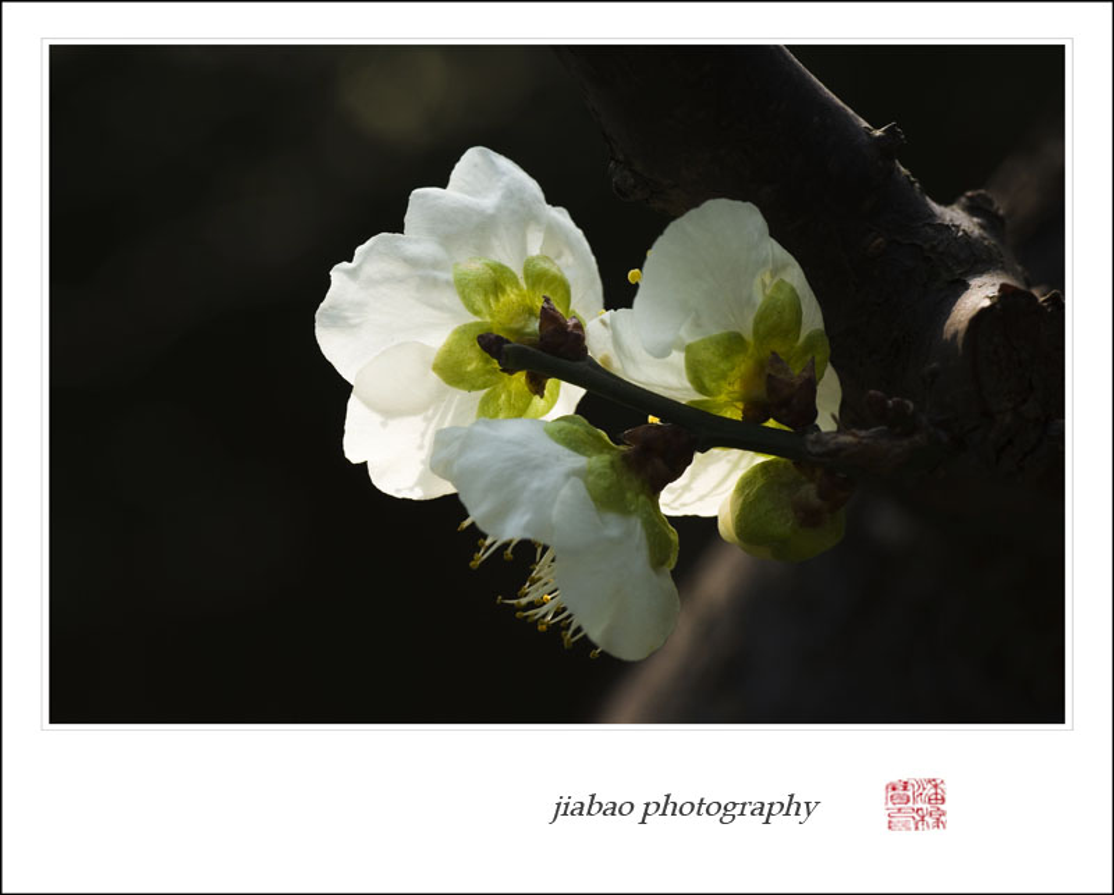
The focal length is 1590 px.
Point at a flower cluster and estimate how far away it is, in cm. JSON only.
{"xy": [529, 423], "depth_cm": 11.5}
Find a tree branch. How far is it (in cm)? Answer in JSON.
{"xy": [850, 242], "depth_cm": 14.0}
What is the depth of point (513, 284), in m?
0.124
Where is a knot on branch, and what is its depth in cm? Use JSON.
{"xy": [1018, 377], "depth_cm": 13.3}
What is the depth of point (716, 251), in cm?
11.8
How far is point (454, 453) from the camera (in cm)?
11.4
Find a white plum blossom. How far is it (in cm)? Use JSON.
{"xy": [444, 315], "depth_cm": 12.4}
